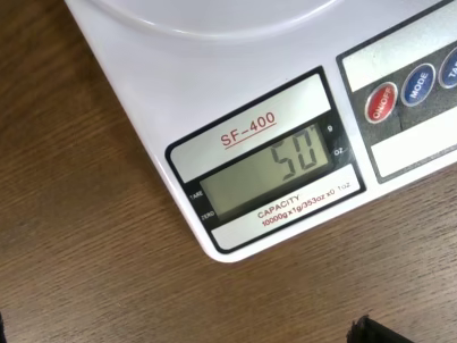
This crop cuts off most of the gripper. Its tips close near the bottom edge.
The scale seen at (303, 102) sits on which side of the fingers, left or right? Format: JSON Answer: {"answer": "right"}
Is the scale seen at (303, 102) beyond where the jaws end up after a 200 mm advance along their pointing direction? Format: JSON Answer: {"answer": false}
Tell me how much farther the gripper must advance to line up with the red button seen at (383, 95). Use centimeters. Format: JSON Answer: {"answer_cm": 7.5}
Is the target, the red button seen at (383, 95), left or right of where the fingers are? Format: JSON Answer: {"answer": "right"}
